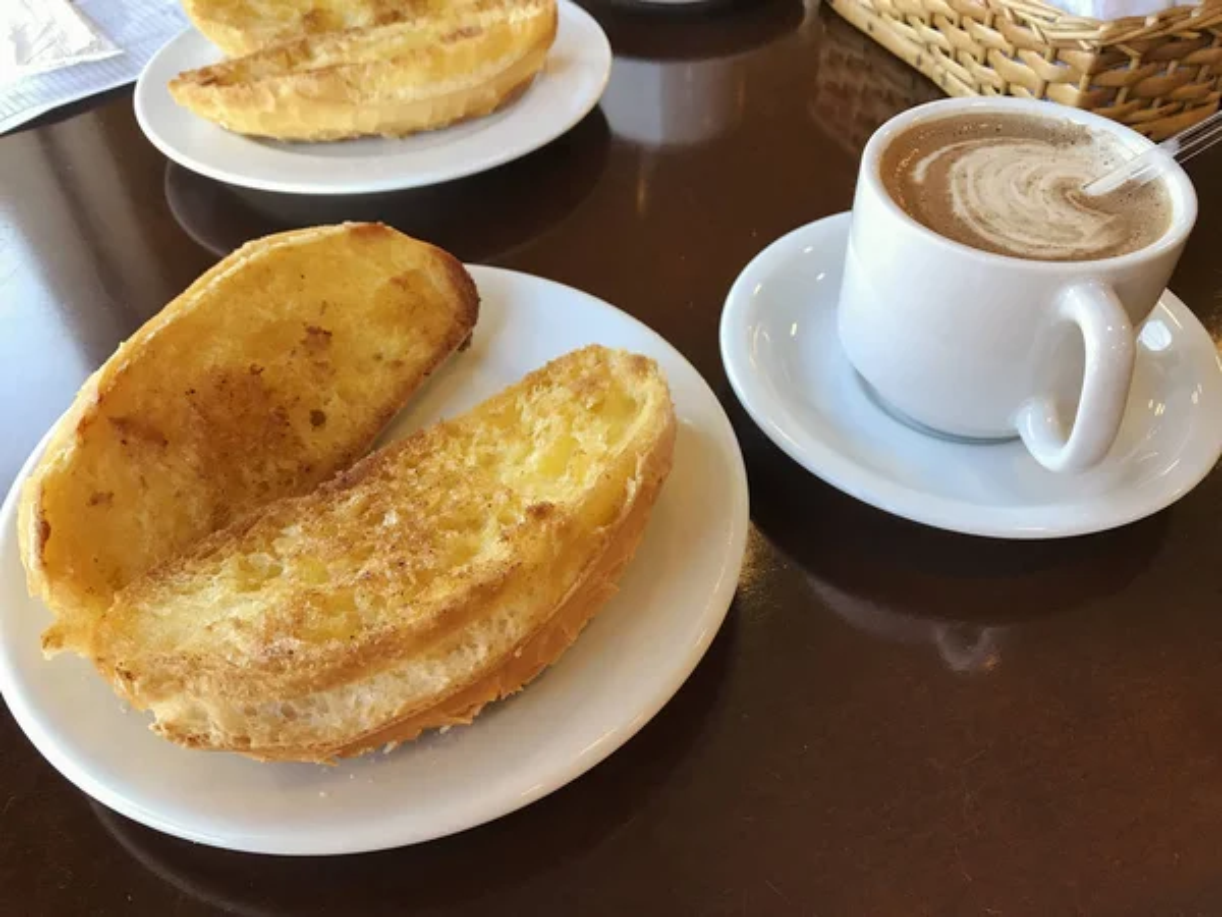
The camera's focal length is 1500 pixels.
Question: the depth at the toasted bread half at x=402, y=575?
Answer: I'd say 344 mm.

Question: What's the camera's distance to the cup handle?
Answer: It's about 356 mm away.

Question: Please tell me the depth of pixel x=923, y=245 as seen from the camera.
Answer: It's roughly 372 mm from the lens.

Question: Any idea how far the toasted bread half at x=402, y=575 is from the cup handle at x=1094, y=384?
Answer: Around 169 mm, point to point.

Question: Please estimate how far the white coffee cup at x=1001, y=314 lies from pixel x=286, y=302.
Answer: It comes to 191 mm.

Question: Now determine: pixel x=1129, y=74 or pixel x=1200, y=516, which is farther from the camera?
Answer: That would be pixel x=1129, y=74.

